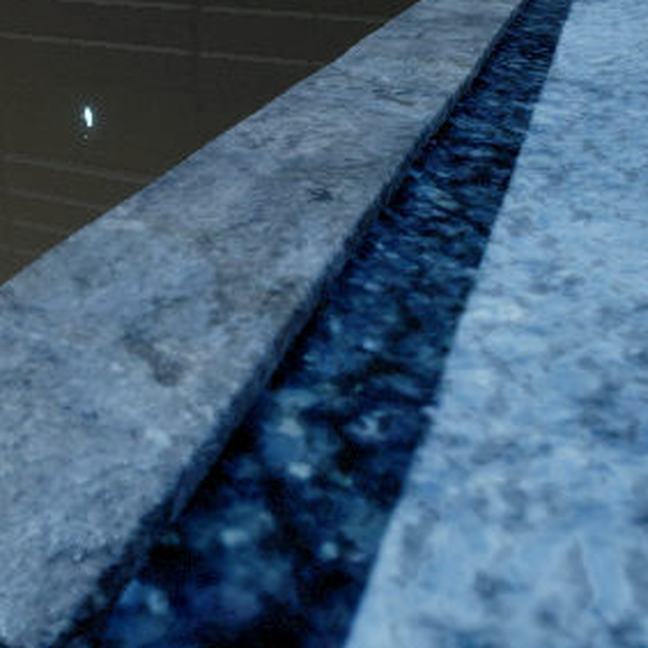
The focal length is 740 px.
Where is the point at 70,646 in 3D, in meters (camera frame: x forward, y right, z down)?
(0.37, -0.14, 0.18)

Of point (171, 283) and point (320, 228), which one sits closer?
point (171, 283)

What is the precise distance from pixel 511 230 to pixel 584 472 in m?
0.48

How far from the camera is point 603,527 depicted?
0.54 m

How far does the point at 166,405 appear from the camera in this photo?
1.74ft

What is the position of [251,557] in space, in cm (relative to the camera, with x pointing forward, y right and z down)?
(48, -5, 16)

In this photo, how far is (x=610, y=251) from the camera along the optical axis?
0.95m

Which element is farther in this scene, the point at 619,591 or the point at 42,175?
the point at 42,175

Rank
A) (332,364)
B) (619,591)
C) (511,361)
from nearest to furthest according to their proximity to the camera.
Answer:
(619,591) < (332,364) < (511,361)

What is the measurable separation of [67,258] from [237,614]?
1.41 feet

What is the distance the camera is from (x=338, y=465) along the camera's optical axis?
58 centimetres

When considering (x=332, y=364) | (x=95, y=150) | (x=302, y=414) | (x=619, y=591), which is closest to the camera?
(x=619, y=591)

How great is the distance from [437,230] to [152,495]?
63 centimetres

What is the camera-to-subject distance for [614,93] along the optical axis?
163cm

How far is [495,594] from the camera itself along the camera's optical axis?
1.60 feet

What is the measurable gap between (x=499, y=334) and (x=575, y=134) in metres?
0.74

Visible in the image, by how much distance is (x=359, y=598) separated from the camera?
47 cm

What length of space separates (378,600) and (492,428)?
0.22 meters

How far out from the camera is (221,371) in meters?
0.58

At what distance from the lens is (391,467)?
586 millimetres

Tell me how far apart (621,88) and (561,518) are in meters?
1.32

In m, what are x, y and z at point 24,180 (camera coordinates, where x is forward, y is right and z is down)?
(19.44, -8.37, -4.00)
